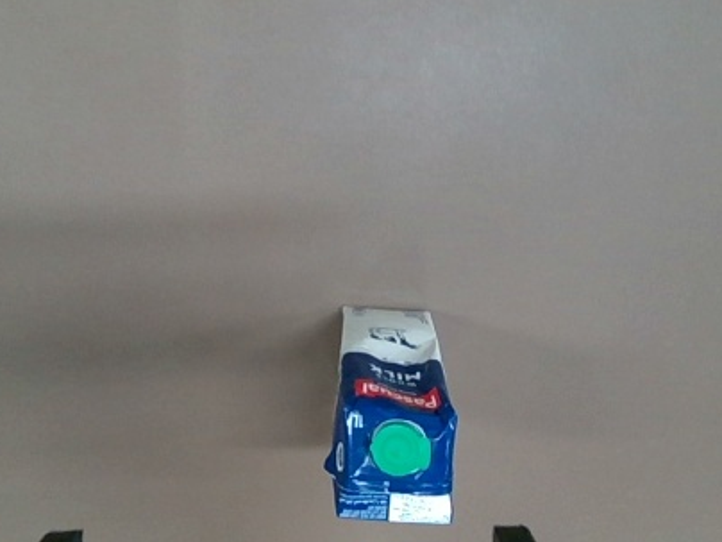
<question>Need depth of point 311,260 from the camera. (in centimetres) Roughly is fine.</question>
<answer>approx. 59 centimetres</answer>
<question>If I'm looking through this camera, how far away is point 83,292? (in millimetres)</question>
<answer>approx. 586 millimetres</answer>
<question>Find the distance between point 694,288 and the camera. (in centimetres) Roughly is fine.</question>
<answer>approx. 61 centimetres</answer>
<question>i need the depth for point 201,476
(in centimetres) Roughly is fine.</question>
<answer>approx. 62 centimetres</answer>
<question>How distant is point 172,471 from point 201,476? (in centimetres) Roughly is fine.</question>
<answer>approx. 3 centimetres</answer>
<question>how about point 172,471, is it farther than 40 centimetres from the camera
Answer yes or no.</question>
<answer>yes</answer>
